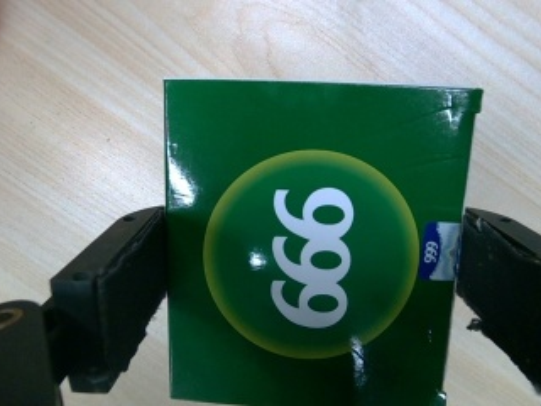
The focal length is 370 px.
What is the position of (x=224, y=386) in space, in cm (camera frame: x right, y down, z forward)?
(-1.2, 4.7, 9.5)

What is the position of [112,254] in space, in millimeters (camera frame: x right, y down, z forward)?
(-31, 10, 71)

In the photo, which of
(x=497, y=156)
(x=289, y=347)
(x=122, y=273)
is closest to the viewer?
(x=122, y=273)

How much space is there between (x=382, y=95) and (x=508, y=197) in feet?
0.400

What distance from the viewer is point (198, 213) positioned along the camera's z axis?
0.288 ft

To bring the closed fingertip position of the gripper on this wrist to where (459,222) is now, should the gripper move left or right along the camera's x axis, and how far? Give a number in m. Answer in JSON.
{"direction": "right", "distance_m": 0.033}

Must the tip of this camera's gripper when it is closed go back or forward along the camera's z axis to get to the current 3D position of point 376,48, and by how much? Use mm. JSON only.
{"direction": "forward", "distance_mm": 44}

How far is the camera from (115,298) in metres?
0.068

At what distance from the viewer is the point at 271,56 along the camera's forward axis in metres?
0.158

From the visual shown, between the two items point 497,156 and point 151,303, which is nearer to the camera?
point 151,303

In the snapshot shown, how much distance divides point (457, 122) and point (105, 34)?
0.147m

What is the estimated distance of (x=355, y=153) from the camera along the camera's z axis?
8.2cm

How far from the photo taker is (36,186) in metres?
0.169

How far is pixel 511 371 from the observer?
0.178 metres

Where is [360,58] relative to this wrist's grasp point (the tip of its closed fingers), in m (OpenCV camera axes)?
(0.028, -0.069, 0.045)

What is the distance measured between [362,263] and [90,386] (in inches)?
2.41

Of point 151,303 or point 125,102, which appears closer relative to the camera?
point 151,303

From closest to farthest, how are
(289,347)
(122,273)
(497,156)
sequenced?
(122,273) < (289,347) < (497,156)

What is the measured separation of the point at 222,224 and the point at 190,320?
1.05 inches

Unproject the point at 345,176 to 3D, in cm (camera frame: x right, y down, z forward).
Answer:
(1.7, -0.6, 8.3)

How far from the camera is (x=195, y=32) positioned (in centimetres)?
15.7

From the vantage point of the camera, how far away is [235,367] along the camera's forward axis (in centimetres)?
9.4

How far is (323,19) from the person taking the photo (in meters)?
0.155

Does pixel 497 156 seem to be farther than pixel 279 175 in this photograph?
Yes

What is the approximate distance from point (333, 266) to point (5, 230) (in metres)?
0.163

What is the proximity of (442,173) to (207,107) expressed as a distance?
5.5 cm

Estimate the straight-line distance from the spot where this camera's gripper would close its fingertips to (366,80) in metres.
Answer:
0.081
